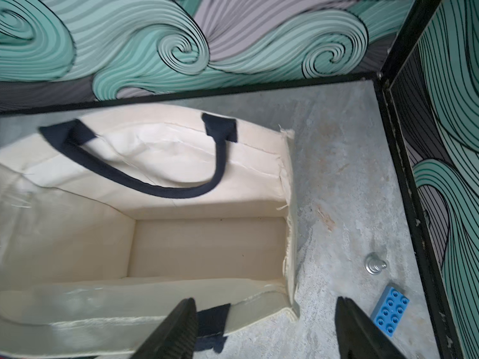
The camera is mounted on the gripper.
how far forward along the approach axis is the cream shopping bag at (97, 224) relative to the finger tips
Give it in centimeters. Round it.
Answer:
The cream shopping bag at (97, 224): 22cm.
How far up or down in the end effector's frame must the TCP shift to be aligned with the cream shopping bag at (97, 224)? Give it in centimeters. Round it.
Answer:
It's 11cm down in the gripper's frame.
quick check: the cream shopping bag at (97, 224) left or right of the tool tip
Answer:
left
